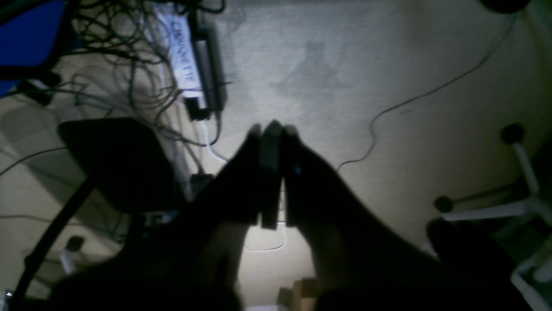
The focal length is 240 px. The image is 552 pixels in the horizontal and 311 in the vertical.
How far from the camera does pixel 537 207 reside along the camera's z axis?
1.930ft

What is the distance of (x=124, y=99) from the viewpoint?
451 mm

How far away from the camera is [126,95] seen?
446 mm

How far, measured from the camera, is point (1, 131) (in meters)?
0.464

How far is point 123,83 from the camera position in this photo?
43.2 centimetres

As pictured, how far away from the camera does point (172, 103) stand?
0.464 metres

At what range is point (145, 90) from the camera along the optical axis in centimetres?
44.3

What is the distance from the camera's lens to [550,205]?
57.6cm

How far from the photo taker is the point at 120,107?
1.504ft
